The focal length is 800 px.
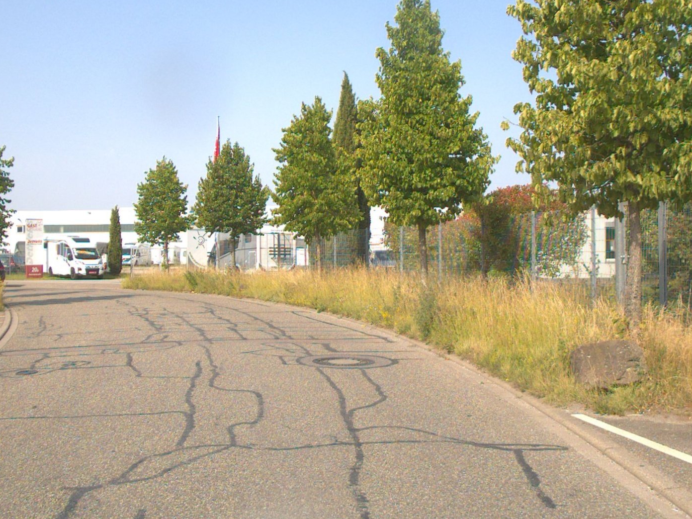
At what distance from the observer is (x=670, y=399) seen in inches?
292

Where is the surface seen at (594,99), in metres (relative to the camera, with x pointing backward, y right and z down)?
(-7.96, 2.44, -1.50)

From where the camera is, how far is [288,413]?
7379 mm

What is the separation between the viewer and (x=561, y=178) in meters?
9.48

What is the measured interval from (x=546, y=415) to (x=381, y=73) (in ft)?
34.0

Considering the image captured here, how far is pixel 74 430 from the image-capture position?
6.82m

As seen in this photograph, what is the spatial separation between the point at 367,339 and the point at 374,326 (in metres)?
1.91

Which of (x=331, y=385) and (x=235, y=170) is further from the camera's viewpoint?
(x=235, y=170)

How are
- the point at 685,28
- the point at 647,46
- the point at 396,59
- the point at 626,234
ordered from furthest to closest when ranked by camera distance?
the point at 396,59, the point at 626,234, the point at 685,28, the point at 647,46

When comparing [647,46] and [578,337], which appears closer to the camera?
[647,46]

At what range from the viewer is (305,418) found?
7.17 meters

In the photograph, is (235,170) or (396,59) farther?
(235,170)

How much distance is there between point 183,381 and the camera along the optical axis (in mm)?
9174

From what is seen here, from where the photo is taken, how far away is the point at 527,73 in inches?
367

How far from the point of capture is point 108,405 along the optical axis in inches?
312

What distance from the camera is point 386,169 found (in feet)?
50.8

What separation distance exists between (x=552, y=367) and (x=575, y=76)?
9.64 feet

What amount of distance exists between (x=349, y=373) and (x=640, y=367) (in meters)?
3.39

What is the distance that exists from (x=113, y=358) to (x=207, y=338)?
2.41 m

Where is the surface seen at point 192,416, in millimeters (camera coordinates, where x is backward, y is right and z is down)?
(-7253, -1394, 1360)

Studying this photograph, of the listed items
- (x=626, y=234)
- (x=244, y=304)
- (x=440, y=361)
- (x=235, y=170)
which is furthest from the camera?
(x=235, y=170)

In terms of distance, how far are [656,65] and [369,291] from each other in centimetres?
1119

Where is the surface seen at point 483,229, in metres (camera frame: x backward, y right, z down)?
(-20.38, 3.46, -0.73)
